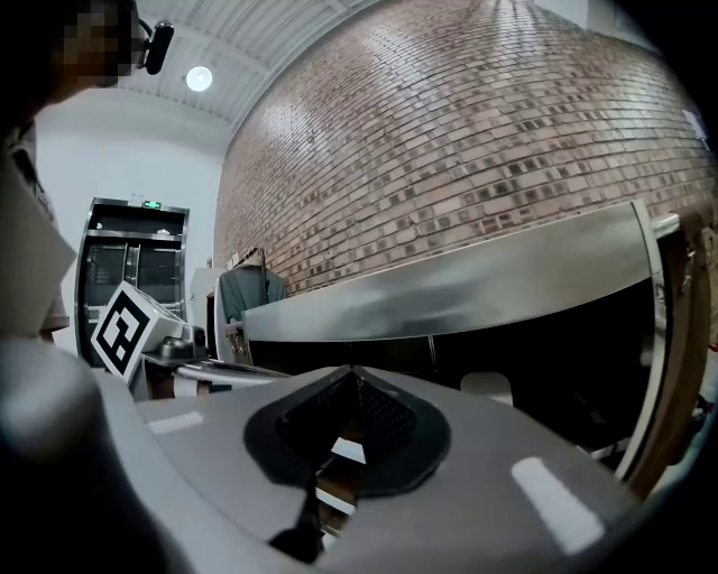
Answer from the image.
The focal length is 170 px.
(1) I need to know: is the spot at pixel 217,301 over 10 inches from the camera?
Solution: yes
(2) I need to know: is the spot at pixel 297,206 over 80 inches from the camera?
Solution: no
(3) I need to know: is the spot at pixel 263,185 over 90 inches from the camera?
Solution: no
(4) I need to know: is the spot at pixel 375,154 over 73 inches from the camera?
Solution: no
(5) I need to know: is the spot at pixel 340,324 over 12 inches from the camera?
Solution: no
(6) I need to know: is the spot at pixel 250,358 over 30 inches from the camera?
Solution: no
